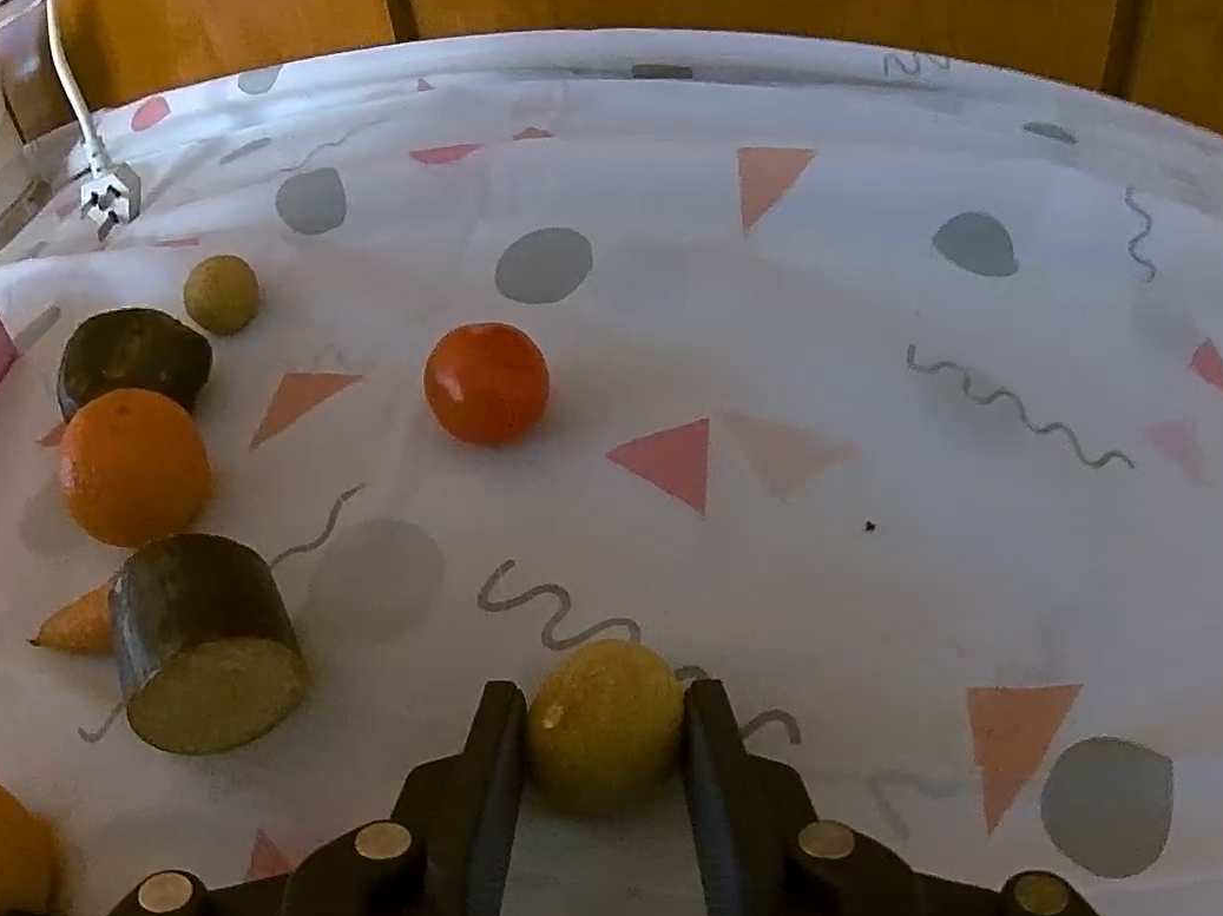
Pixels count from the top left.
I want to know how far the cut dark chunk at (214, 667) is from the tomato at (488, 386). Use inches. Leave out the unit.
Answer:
3.3
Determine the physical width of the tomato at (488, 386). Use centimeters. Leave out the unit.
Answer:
2.9
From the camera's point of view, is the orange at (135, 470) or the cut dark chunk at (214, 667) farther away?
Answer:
orange
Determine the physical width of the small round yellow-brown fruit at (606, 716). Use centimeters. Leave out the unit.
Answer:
2.4
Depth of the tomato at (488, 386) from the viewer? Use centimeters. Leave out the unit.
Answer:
15.9
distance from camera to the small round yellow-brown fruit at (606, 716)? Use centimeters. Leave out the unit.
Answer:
10.7
